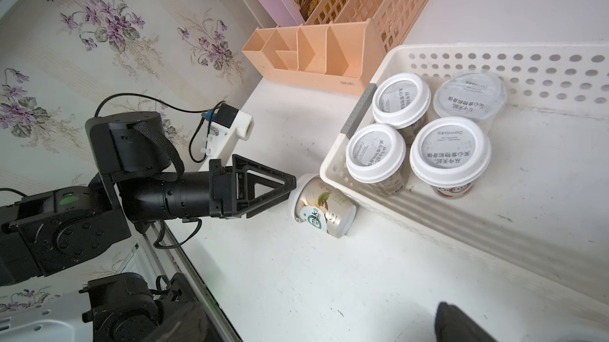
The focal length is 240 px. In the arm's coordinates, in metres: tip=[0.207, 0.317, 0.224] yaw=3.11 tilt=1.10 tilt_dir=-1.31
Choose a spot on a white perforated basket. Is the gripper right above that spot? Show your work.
White perforated basket: at (560, 209)
Where the gripper would land: (417, 333)
Gap right in the image ≈ 0.157 m
Gap up in the image ≈ 0.098 m
Image right, in the arm's axes = (cos(yaw), sin(yaw)) = (cos(3.11), sin(3.11)) = (-1.000, 0.032)
Image up, in the arm's axes = (-sin(yaw), cos(yaw)) = (-0.032, -1.000)
Move = gap right × image right + gap up × image up = 0.157 × (-1.000, 0.032) + 0.098 × (-0.032, -1.000) = (-0.160, -0.093) m
Goal = tip + move = (0.207, 0.317) + (-0.160, -0.093) = (0.047, 0.224) m
Length of the move = √((-0.160)² + (-0.093)²) = 0.185 m
Lined up (within 0.02 m)? 0.185 ≥ 0.02, so no
